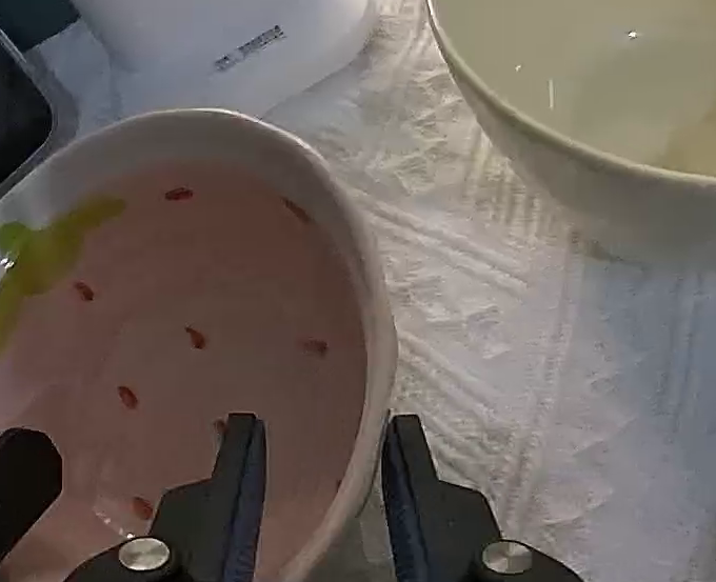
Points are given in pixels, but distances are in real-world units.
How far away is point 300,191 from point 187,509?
68 millimetres

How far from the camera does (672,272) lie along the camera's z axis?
0.147 metres

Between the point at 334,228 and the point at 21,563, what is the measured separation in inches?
4.16

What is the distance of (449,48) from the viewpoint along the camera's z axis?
11.1cm

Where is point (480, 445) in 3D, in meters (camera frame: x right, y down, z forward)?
(0.028, 0.036, 0.145)

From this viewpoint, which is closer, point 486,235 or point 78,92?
point 486,235

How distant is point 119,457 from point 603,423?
0.409 feet

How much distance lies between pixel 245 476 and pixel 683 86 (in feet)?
0.507

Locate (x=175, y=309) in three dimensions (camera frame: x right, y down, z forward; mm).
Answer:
(-49, 5, 171)

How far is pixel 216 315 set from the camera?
169 millimetres

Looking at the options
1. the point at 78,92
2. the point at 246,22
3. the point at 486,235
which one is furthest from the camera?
the point at 78,92

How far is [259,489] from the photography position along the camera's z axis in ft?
0.332

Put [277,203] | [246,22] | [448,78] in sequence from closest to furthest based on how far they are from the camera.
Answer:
[277,203], [448,78], [246,22]

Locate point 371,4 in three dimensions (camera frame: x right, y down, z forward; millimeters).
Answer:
(6, -104, 220)

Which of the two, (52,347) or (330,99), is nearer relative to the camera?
(52,347)

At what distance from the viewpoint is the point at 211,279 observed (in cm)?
16.6

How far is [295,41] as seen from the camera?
21.7 cm

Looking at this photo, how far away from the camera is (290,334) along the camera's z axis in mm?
162

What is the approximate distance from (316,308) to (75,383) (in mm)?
72

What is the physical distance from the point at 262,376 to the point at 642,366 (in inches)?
3.70

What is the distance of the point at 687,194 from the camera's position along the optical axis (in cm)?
8.9

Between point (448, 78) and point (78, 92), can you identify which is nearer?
point (448, 78)

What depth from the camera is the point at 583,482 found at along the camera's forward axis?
5.26 inches
